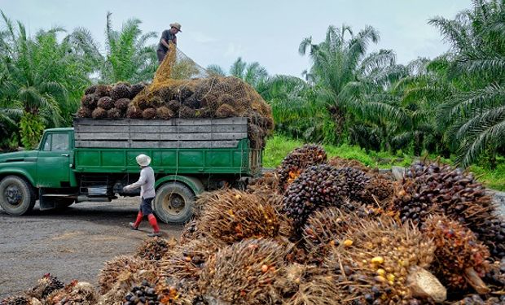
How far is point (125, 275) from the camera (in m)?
3.35
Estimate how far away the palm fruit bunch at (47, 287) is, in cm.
361.1
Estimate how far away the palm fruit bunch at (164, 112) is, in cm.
982.0
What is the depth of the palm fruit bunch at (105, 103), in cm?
1007.0
